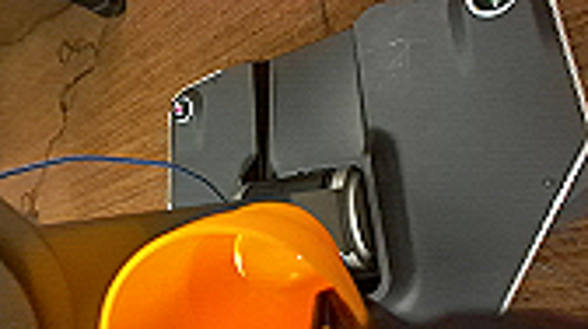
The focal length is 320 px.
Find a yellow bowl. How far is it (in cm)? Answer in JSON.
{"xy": [236, 271], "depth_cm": 16.1}
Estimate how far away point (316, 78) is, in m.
0.549
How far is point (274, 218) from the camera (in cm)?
11.9
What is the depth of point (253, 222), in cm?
11.3
